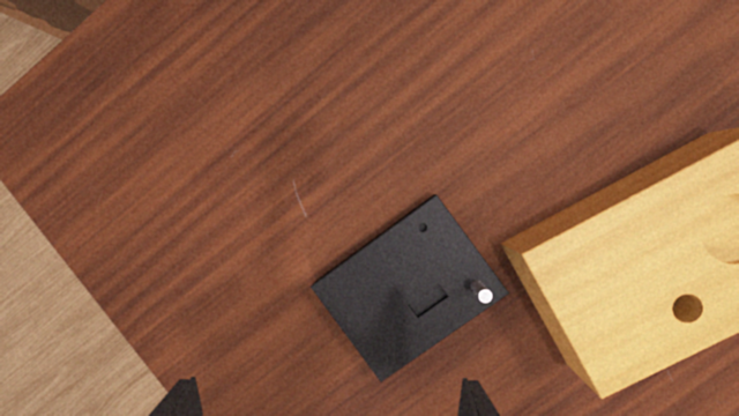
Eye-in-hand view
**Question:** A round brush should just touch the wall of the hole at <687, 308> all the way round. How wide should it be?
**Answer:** 1.5 centimetres

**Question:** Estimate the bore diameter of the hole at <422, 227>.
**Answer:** 0.5 centimetres

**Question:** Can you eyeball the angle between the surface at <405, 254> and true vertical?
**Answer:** 90 degrees

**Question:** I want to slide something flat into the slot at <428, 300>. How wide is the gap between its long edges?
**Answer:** 0.9 centimetres

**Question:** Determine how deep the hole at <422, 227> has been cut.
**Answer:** 0.6 centimetres

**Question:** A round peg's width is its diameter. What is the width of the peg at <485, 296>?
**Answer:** 0.6 centimetres

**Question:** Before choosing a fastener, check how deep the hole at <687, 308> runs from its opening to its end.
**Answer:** 1.6 centimetres

